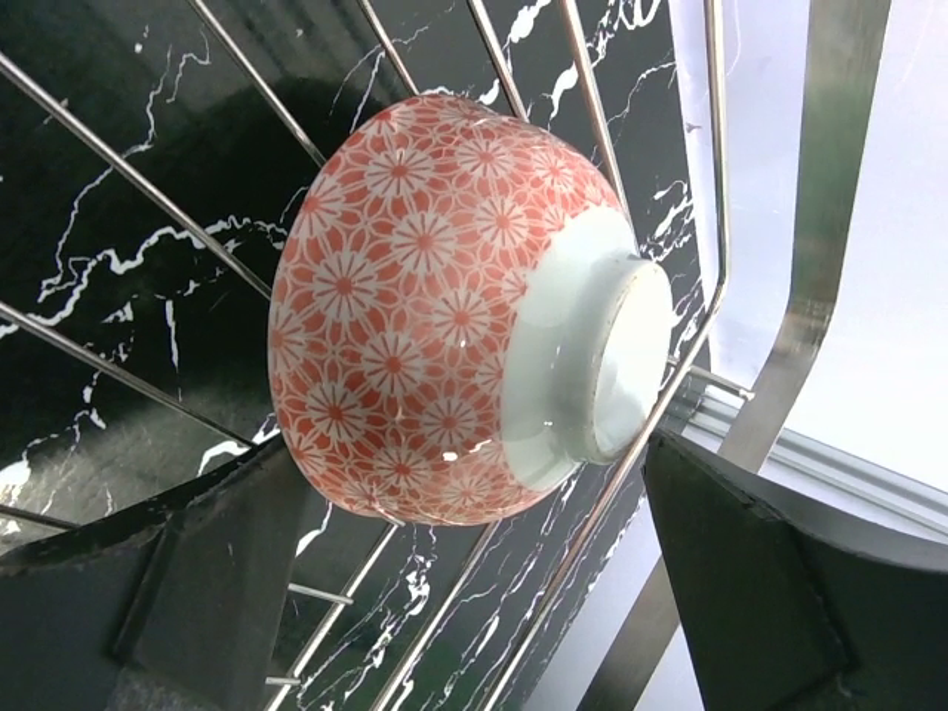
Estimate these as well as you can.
For it to be horizontally centred in the picture, the rack seen at 196,228 would have to travel to the right.
For the pink bowl seen at 471,317 to get to the rack seen at 196,228, it must be dragged across the image to the left.
